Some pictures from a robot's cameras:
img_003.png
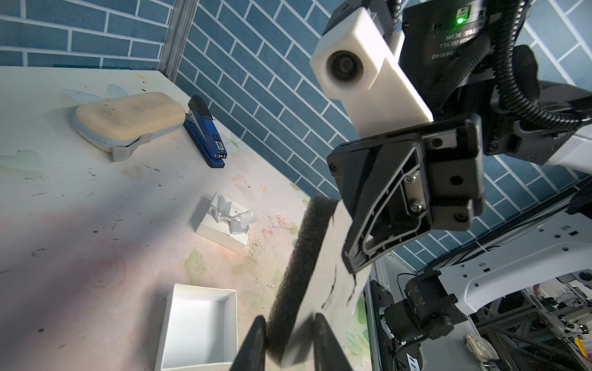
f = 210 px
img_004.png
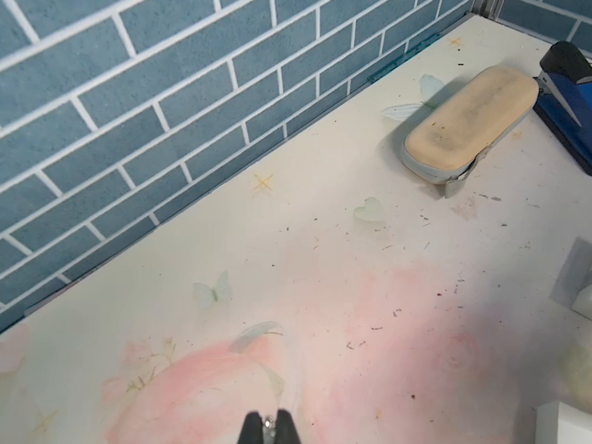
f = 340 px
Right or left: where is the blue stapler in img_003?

Left.

